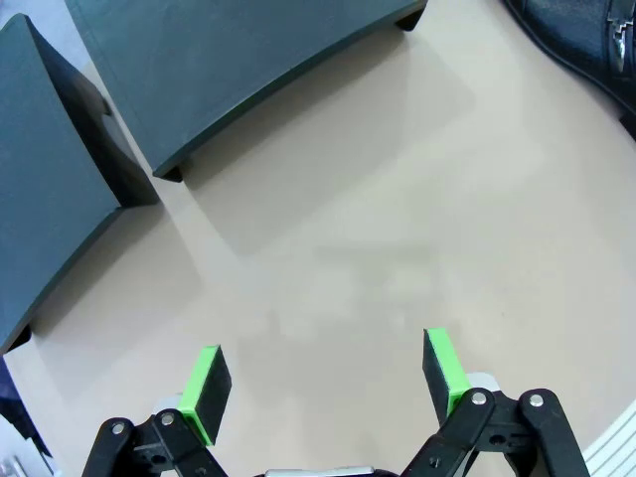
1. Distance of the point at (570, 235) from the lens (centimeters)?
22.4 centimeters
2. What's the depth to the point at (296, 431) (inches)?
9.5 inches
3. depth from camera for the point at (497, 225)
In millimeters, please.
234 millimeters
